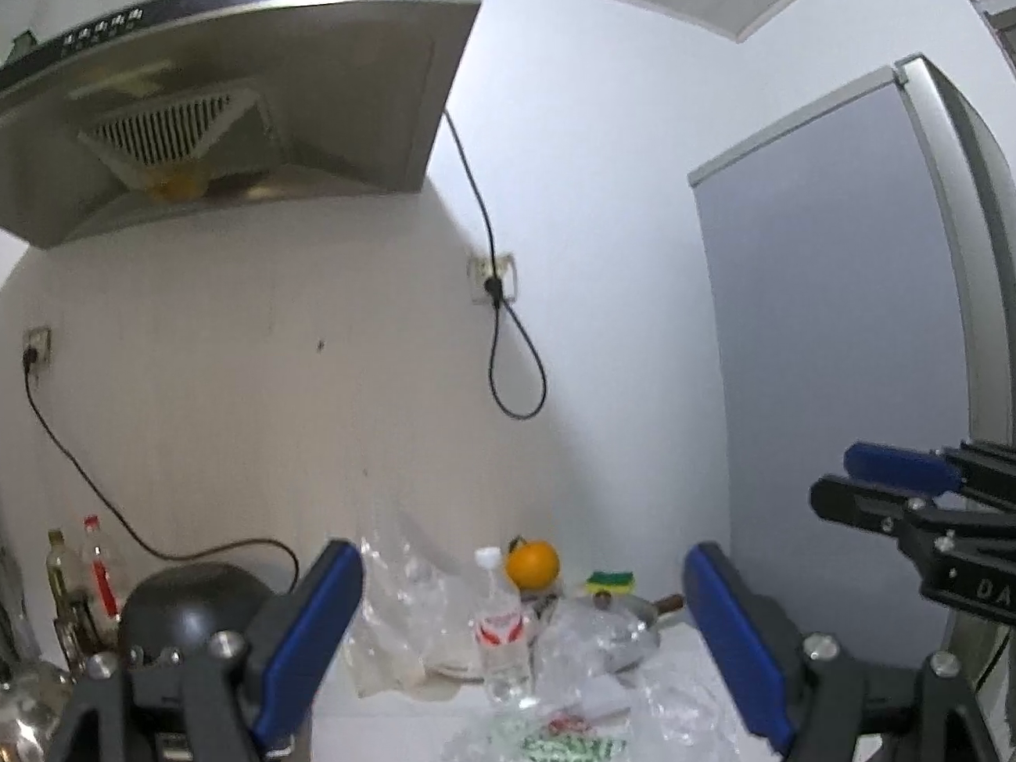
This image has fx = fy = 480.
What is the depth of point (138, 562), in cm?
68.7
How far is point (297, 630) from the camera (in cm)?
8.0
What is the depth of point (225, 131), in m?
0.528
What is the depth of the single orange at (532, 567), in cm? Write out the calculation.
True span: about 9.3 cm
Opposite edges: (532, 540), (532, 592)
Apparent span = 592 - 540 = 52 px
Depth = focal length * true span / apparent span = 480 * 9.3 / 52 = 85.8 cm
